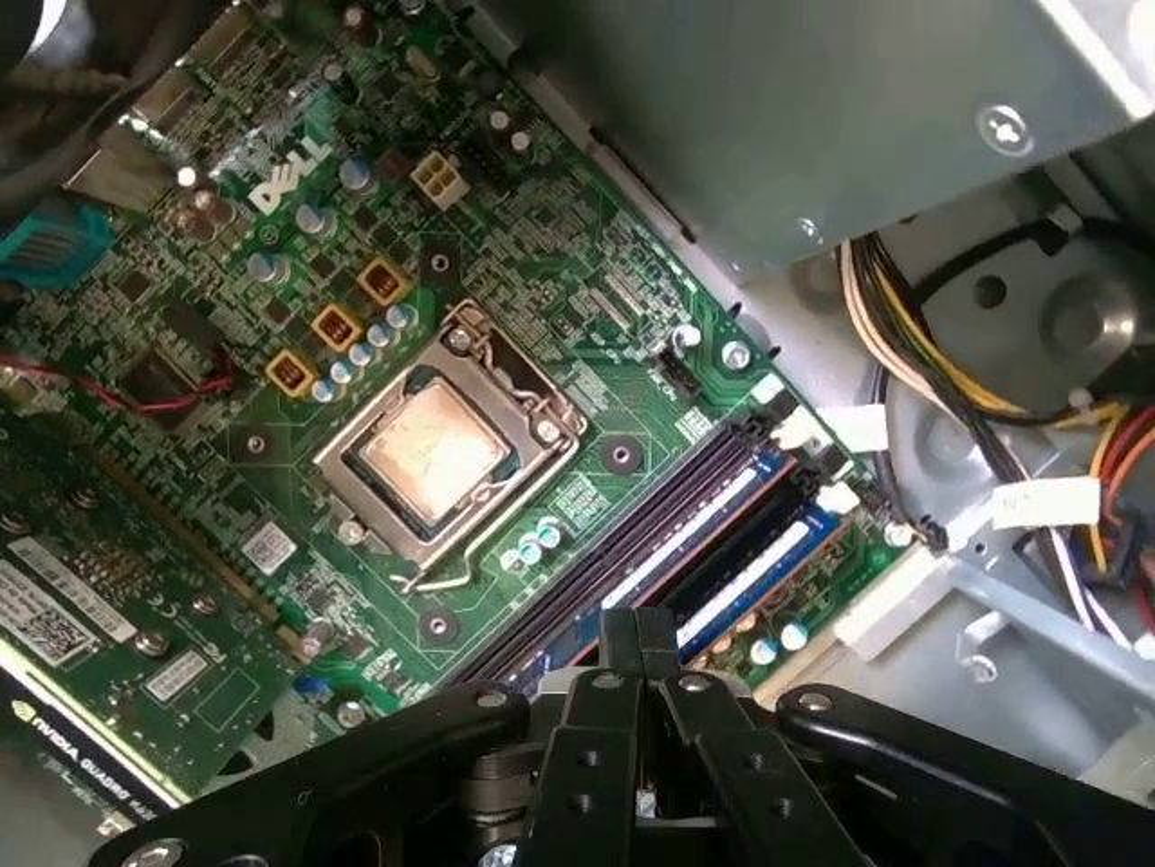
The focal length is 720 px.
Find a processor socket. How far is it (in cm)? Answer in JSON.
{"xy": [459, 441], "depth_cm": 20.1}
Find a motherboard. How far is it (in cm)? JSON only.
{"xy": [394, 410], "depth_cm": 20.0}
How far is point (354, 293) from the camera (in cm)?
20.0
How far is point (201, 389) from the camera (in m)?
0.197
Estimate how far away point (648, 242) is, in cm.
20.0
